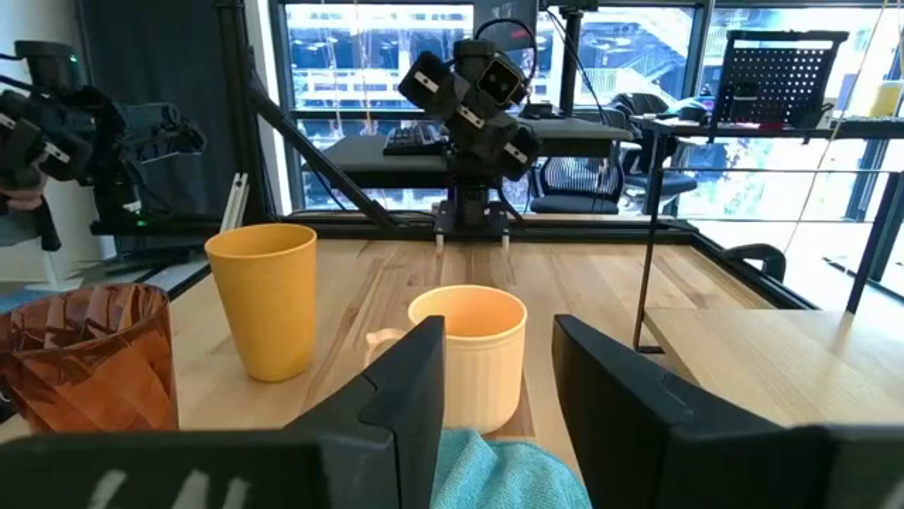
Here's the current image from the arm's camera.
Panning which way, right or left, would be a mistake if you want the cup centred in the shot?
right
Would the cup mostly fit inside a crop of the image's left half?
yes
